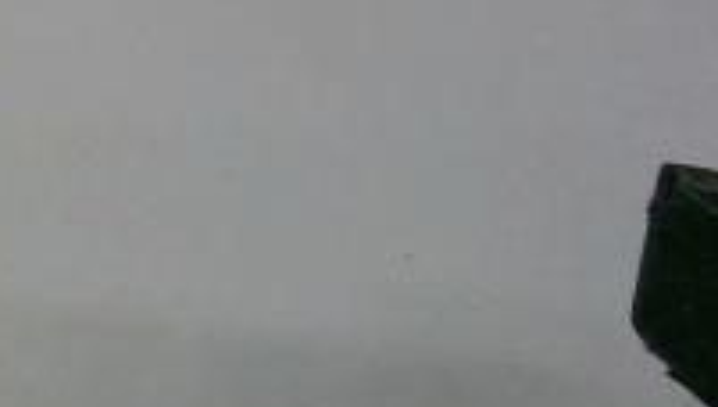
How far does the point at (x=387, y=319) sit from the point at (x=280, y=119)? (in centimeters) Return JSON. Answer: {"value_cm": 6.5}
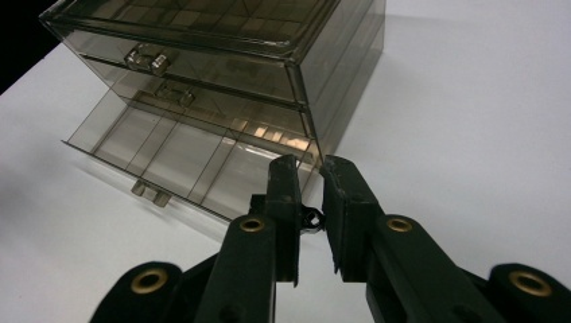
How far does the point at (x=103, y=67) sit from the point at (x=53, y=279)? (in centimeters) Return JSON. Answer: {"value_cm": 17.7}
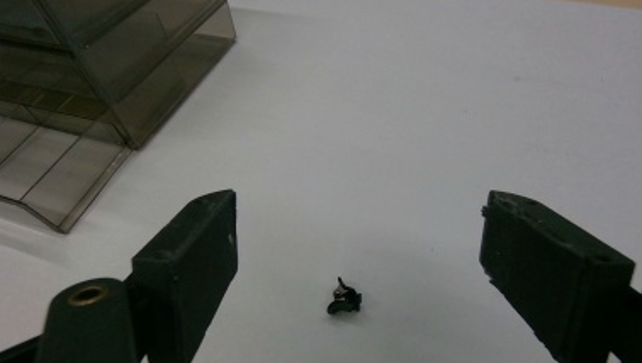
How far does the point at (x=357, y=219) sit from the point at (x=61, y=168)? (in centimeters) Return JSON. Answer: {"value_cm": 18.4}
